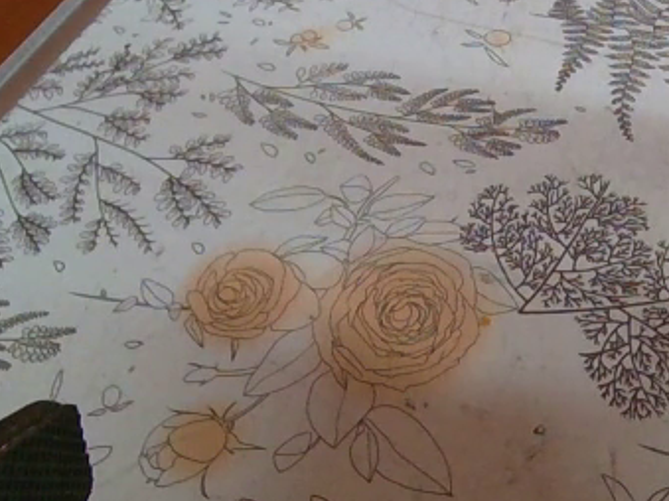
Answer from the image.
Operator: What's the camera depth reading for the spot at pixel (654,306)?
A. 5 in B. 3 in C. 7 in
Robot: C. 7 in
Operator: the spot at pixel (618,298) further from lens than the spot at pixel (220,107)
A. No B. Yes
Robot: A. No
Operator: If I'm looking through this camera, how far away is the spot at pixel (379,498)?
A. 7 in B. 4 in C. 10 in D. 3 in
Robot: A. 7 in
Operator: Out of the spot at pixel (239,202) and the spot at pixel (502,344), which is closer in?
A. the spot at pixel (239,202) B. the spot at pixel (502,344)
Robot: B. the spot at pixel (502,344)
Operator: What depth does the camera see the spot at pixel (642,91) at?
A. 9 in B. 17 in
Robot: A. 9 in
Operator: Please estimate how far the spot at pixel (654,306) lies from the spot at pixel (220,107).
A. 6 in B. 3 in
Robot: A. 6 in
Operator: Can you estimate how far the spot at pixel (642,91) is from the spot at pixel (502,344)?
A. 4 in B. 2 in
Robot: A. 4 in
